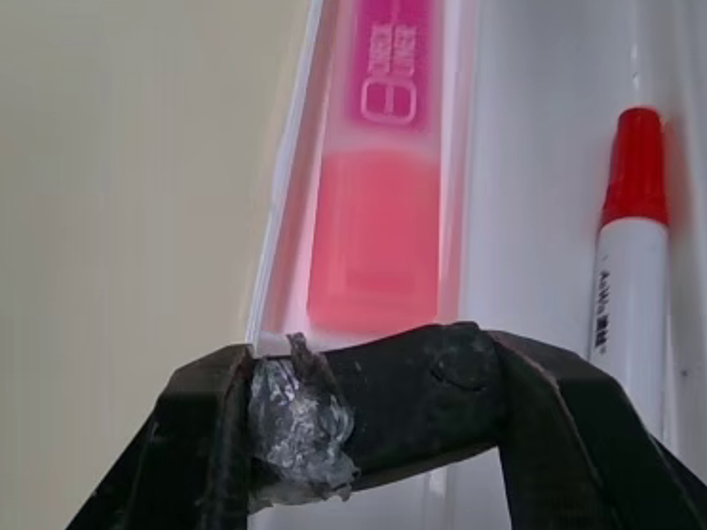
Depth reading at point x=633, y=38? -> 20.6 cm
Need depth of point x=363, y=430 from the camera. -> 8.9 cm
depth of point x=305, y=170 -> 17.7 cm
